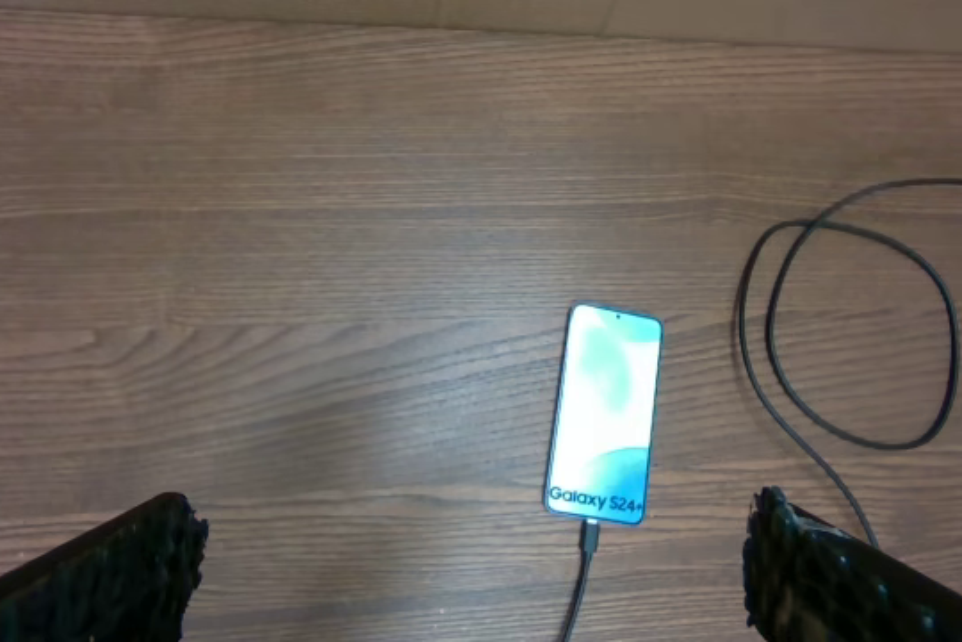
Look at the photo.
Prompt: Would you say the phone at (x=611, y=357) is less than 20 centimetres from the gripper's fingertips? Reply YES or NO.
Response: NO

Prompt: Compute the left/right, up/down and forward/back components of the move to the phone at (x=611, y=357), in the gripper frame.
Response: right 10.1 centimetres, then down 14.8 centimetres, then forward 31.7 centimetres

